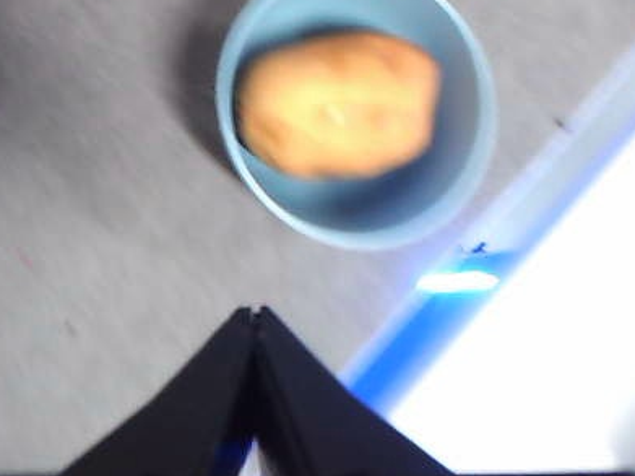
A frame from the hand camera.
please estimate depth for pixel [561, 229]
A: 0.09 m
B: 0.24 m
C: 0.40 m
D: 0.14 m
C: 0.40 m
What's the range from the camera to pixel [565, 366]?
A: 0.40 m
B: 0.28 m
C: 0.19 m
A: 0.40 m
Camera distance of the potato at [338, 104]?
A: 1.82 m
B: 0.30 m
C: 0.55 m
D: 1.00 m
B: 0.30 m
